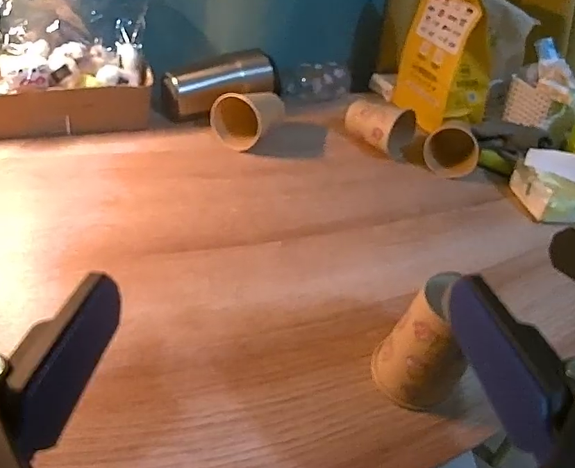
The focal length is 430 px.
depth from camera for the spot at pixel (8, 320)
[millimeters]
around 267 mm
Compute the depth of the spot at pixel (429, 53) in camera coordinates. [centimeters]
around 59.8 cm
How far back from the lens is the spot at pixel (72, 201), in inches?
around 15.3 in
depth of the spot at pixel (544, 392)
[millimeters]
around 73 mm
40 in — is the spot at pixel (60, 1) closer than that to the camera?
yes
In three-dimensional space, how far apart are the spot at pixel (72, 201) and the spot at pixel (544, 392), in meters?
around 0.417 m
